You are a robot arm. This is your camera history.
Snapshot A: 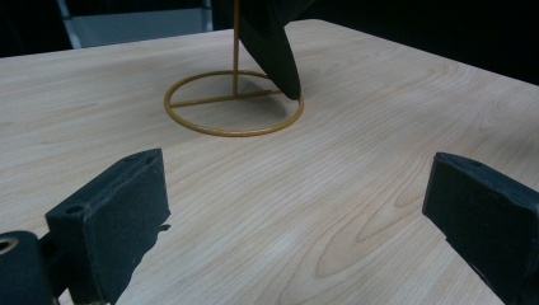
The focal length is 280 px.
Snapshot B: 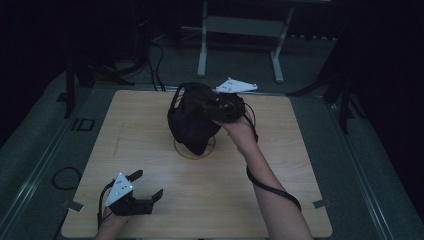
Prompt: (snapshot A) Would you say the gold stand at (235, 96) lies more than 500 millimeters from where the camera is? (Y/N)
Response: N

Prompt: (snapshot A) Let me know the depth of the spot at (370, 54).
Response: 506 millimeters

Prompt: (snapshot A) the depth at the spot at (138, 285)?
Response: 147 millimeters

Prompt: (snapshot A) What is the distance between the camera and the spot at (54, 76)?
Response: 342 millimeters

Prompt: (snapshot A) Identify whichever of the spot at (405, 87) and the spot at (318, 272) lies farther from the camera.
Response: the spot at (405, 87)

